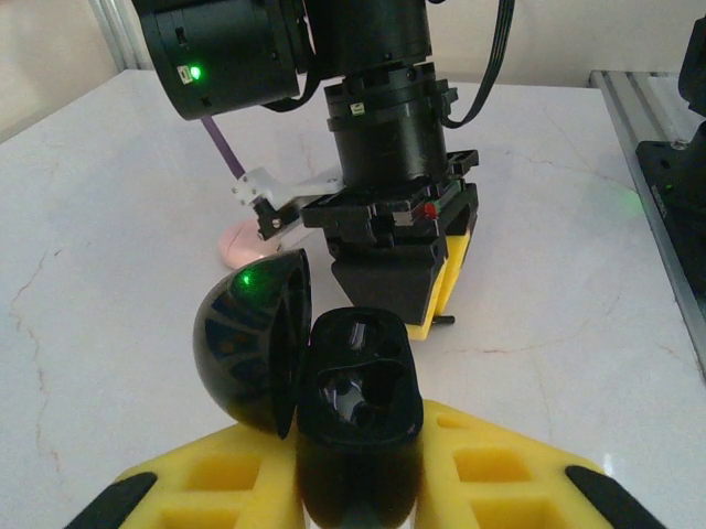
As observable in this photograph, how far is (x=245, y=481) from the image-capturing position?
68 millimetres

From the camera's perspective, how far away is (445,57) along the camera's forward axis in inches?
24.52

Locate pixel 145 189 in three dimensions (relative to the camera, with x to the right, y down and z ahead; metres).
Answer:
(-0.209, -0.075, 0.433)

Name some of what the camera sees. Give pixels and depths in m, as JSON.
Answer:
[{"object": "charging case", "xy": [357, 386], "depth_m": 0.078}]

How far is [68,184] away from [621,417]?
0.52 metres

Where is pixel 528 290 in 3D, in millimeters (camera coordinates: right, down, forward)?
(124, 19, 306)

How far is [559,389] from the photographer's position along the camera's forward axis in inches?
9.81

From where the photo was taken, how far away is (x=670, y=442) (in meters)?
0.22

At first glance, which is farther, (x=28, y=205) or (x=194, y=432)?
(x=28, y=205)

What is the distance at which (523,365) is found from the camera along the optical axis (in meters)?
0.26

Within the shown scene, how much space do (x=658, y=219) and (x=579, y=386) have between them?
7.49 inches

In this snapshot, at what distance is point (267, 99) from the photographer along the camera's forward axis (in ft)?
0.67

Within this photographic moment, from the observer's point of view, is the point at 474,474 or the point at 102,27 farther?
the point at 102,27

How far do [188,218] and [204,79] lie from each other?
223 mm

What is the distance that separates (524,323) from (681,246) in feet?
0.48

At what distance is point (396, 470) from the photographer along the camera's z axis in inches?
2.48

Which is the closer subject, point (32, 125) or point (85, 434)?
point (85, 434)

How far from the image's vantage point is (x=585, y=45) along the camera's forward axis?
569 mm
